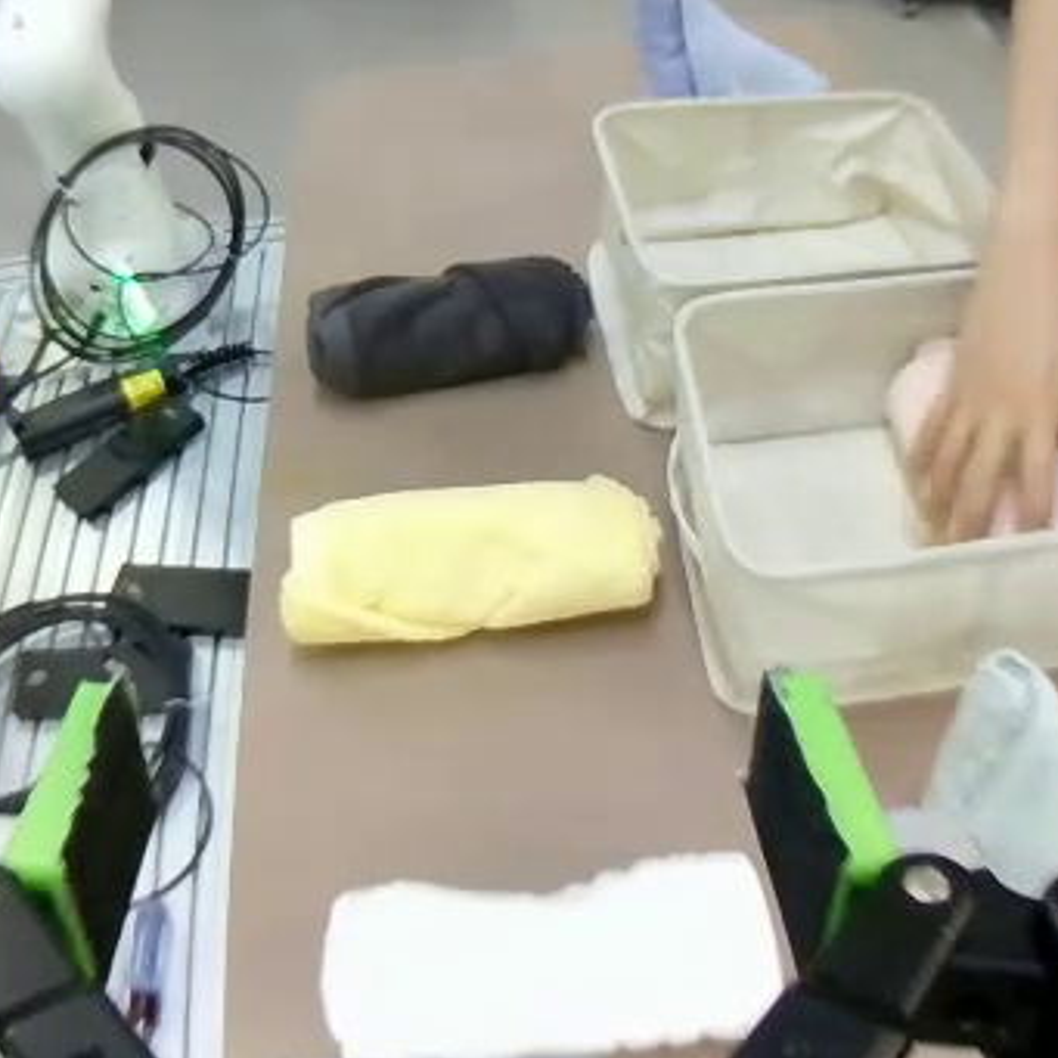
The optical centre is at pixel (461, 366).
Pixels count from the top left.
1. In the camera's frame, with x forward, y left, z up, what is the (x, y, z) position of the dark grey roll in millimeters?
(811, -16, 36)
